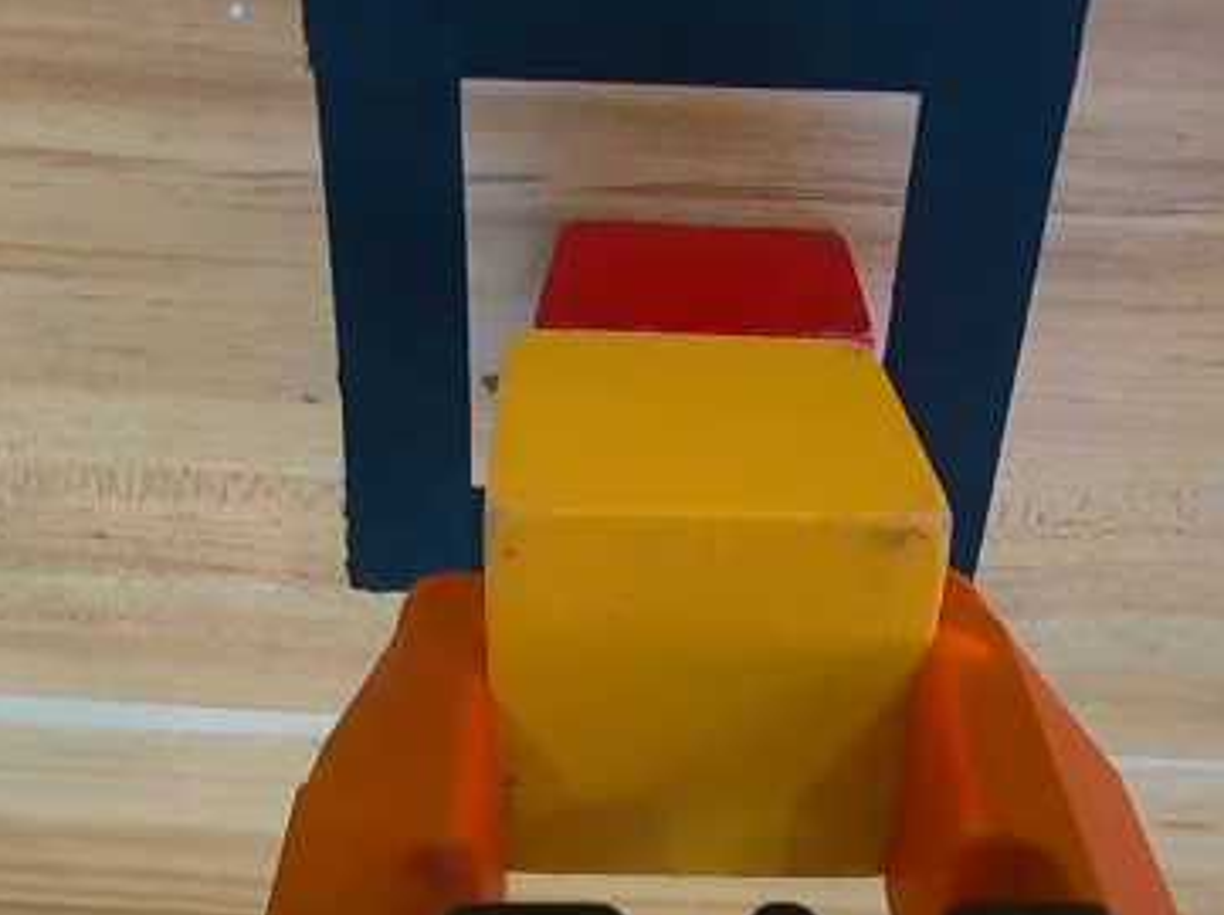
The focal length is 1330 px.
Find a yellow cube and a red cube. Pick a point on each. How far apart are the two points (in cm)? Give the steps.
Yellow cube: pixel (710, 581), depth: about 11.7 cm
Red cube: pixel (703, 286), depth: about 17.1 cm
Offset across the image: about 3.6 cm
Depth offset = 17.1 - 11.7 = 5.4 cm
Total distance = sqrt(offset across the image^2 + depth offset^2) = sqrt(3.6^2 + 5.4^2) = 6.5 cm
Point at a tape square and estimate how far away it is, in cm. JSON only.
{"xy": [381, 245], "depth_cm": 19.2}
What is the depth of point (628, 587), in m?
0.12
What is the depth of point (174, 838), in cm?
25.1
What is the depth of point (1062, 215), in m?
0.19
